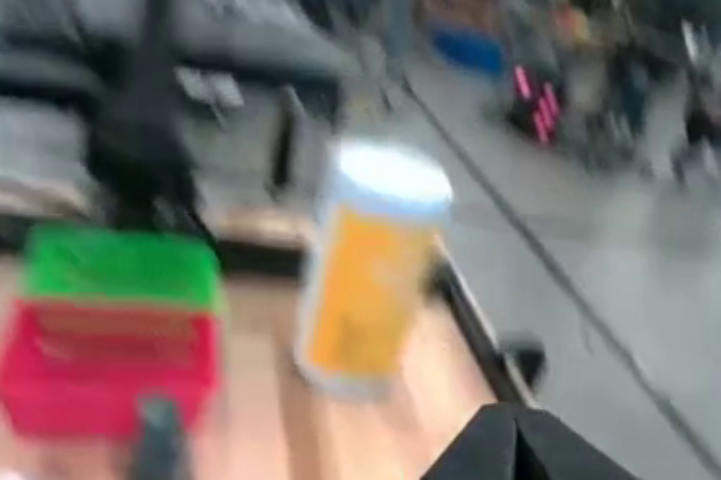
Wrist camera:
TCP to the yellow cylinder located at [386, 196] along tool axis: 16.4 in
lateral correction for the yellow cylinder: 2.5 in to the left
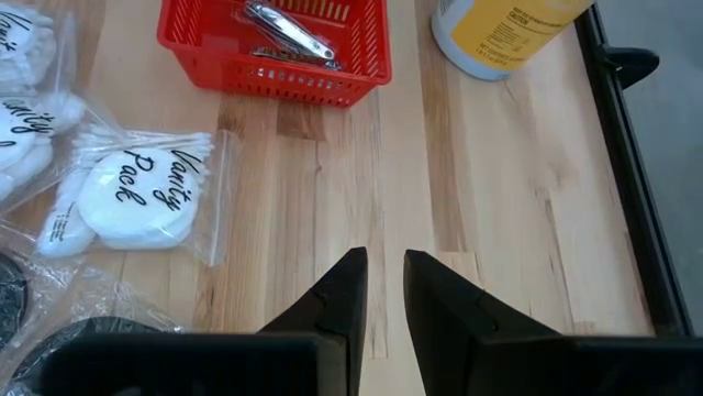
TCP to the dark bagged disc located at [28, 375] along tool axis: 1.7 in
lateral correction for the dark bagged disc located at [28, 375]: 7.0 in to the left
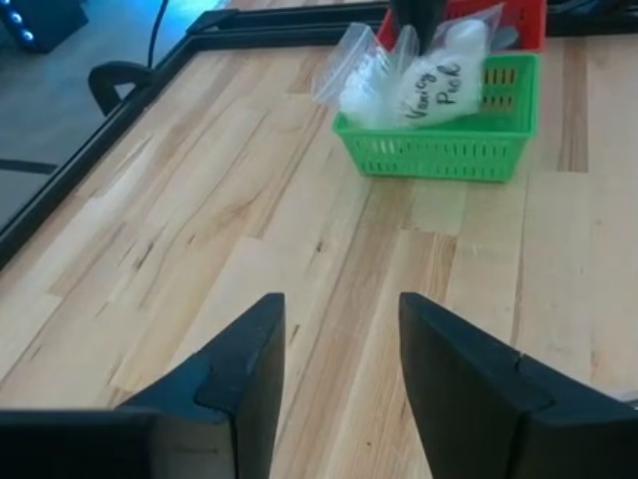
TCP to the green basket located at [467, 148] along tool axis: 10.4 in
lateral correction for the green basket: 4.4 in to the right
